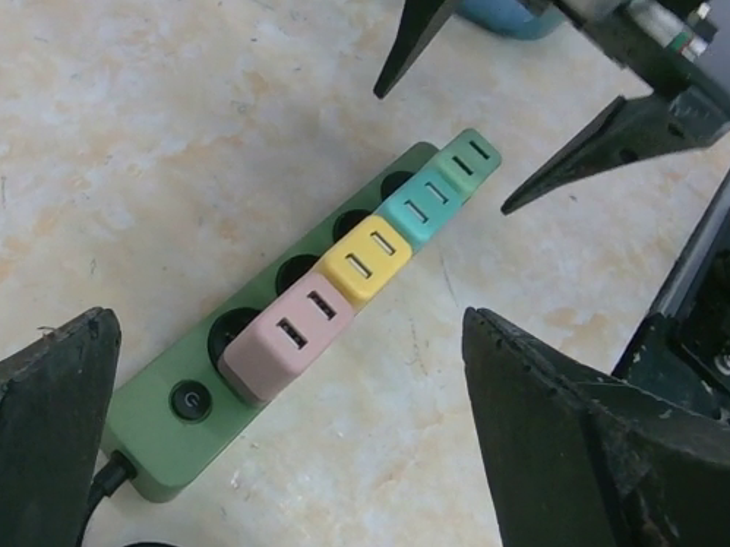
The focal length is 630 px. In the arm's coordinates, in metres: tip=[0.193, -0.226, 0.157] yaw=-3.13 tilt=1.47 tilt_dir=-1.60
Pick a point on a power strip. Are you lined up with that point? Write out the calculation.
Power strip: at (176, 417)
Spot straight below the gripper: (193, 455)
Offset right in the image ≈ -0.008 m
Offset up in the image ≈ 0.014 m
Image right, in the arm's axes = (cos(yaw), sin(yaw)) = (cos(-3.13), sin(-3.13)) = (-1.000, -0.012)
Image up, in the arm's axes = (-sin(yaw), cos(yaw)) = (0.012, -1.000)
Move = offset right × image right + offset up × image up = -0.008 × (-1.000, -0.012) + 0.014 × (0.012, -1.000) = (0.008, -0.014) m
New position = tip + move = (0.193, -0.226) + (0.008, -0.014) = (0.201, -0.240) m
Distance to move = √(0.008² + (-0.014)²) = 0.016 m
Lined up (within 0.02 m)? 0.016 < 0.02, so yes
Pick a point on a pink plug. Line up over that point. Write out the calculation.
Pink plug: at (297, 326)
Spot straight below the gripper: (193, 455)
Offset right in the image ≈ 0.026 m
Offset up in the image ≈ 0.036 m
Image right, in the arm's axes = (cos(yaw), sin(yaw)) = (cos(-3.13), sin(-3.13)) = (-1.000, -0.012)
Image up, in the arm's axes = (-sin(yaw), cos(yaw)) = (0.012, -1.000)
Move = offset right × image right + offset up × image up = 0.026 × (-1.000, -0.012) + 0.036 × (0.012, -1.000) = (-0.026, -0.036) m
New position = tip + move = (0.193, -0.226) + (-0.026, -0.036) = (0.167, -0.262) m
Distance to move = √((-0.026)² + (-0.036)²) = 0.044 m
Lined up before moving (within 0.02 m)? 0.044 ≥ 0.02, so no
